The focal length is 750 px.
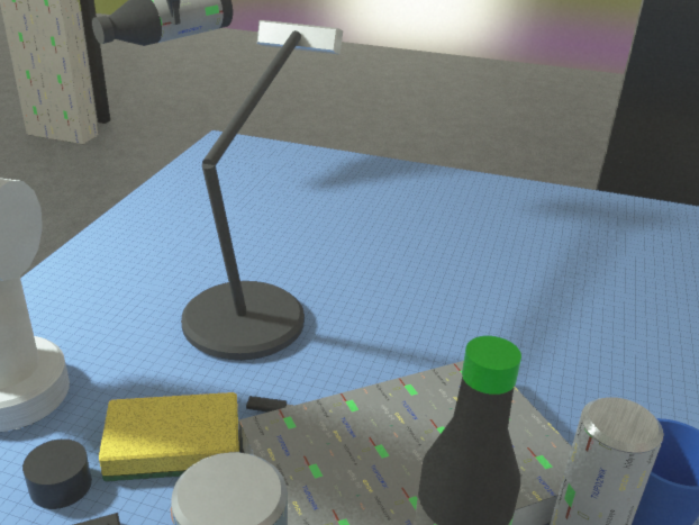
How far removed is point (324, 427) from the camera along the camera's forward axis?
0.630m

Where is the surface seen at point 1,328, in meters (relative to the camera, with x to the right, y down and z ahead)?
(-0.297, 0.057, 0.625)

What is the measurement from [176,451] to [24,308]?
7.39 inches

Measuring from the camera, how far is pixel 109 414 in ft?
2.106

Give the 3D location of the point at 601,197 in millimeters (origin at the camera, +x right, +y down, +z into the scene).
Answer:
(369, -95, 1116)

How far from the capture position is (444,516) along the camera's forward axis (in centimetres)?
44.4

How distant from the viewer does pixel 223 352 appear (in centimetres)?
74.7

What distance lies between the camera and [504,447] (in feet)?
1.411

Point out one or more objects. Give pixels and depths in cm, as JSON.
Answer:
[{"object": "book", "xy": [377, 472], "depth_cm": 58.9}, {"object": "can", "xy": [604, 483], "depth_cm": 50.9}, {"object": "sponge", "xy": [166, 434], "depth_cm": 62.4}, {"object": "bottle", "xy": [466, 494], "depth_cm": 43.1}]

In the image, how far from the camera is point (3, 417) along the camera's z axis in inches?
25.29

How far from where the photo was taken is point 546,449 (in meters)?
0.621

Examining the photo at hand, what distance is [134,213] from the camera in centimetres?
101.8
